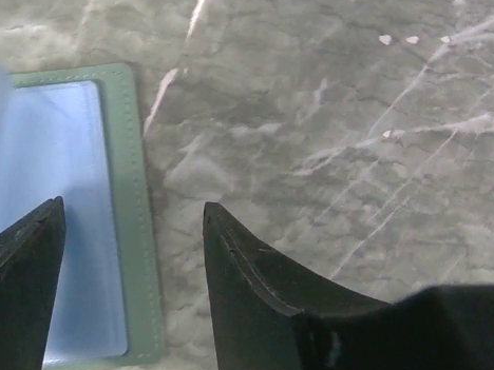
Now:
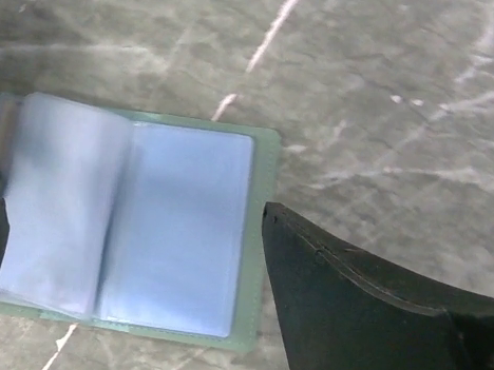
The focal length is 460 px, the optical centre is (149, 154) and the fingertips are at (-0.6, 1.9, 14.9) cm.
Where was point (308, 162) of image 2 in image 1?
[287, 143]
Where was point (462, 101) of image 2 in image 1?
[467, 29]
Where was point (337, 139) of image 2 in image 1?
[319, 106]
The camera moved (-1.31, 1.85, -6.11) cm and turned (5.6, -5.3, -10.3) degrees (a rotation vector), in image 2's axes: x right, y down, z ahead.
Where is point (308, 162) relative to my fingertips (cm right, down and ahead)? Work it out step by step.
Match in image 1: (287, 143)
Lens distortion: small
Corrected for the turn = (287, 143) rotated by (-5.6, 5.3, 10.3) degrees = (331, 218)
Disparity in y = 218 - 162 = 56 px
Pixels from centre = 218 - 154 = 64 px
Depth = (focal length · move down - pixels from centre · move ahead) / disparity = (460 · 1.85 - 64 · (-6.11)) / 56 = (851 - (-391.04)) / 56 = 1242.04 / 56 = 22.2 cm
Right of the camera = (x - centre x) · depth / focal length = (308 - 149) · 22.2 / 460 = 7.7 cm
Down from the camera = (y - centre y) · depth / focal length = (162 - 154) · 22.2 / 460 = 0.4 cm
From the fingertips = (right, down, depth) - fingertips = (7.7, 0.4, 22.2) - (-0.6, 1.9, 14.9) = (8.3, -1.5, 7.3) cm
Between the fingers? no
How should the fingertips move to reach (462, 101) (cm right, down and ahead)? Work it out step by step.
Match in image 1: (467, 29)
Lens distortion: small
Corrected for the turn = (467, 29) rotated by (-5.6, 5.3, 10.3) degrees = (543, 134)
Disparity in x = 543 - 462 = 81 px
Pixels from centre = 543 - 149 = 394 px
Depth = (focal length · move right - pixels from centre · move ahead) / disparity = (460 · (-1.31) - 394 · (-6.11)) / 81 = (-602.6 - (-2407.34)) / 81 = 1804.74 / 81 = 22.3 cm
Right of the camera ≈ 15.4 cm
Down from the camera ≈ -2.6 cm
From the fingertips = (right, down, depth) - fingertips = (15.4, -2.6, 22.3) - (-0.6, 1.9, 14.9) = (16.0, -4.5, 7.4) cm
Between the fingers? no
